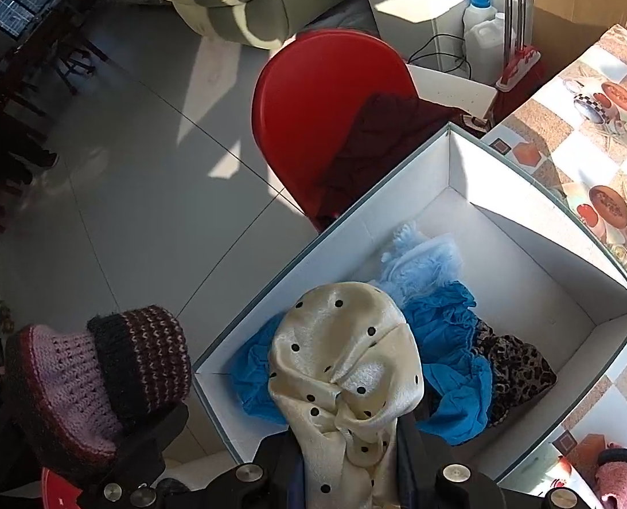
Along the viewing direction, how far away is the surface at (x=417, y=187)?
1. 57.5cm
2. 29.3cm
2
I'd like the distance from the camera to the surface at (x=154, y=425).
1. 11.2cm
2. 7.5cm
1
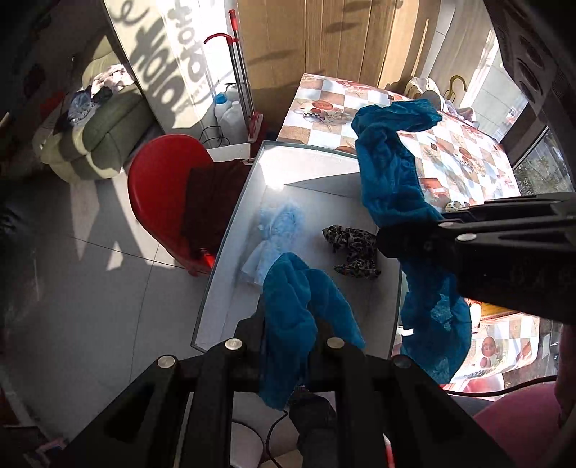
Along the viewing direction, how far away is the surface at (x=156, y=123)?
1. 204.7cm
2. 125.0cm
2
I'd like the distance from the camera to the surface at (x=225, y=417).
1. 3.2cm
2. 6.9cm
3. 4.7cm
3
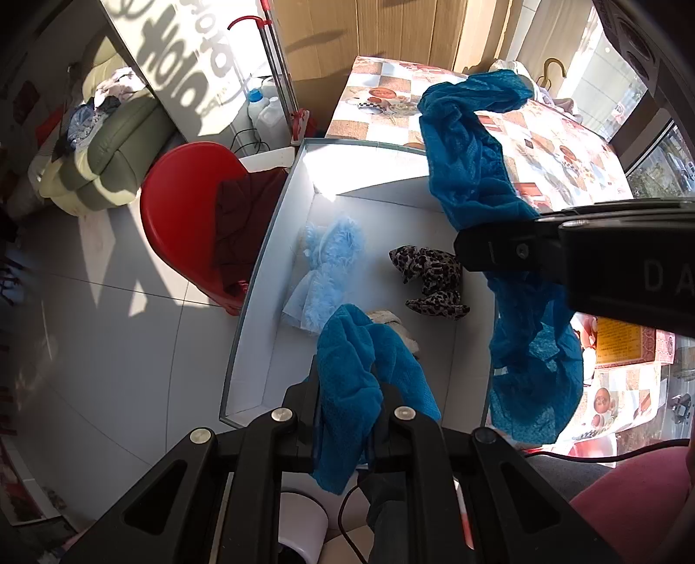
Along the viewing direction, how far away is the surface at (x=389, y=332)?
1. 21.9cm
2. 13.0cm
2
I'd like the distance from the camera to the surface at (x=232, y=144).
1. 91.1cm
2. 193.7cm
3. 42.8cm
1
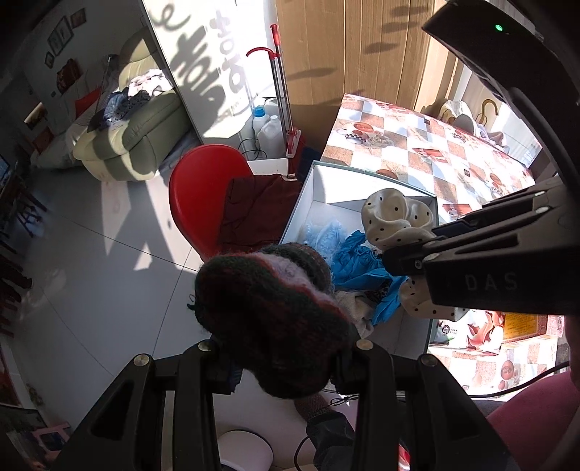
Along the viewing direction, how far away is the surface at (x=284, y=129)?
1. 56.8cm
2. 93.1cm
2
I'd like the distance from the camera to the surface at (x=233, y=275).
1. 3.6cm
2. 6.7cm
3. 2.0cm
2
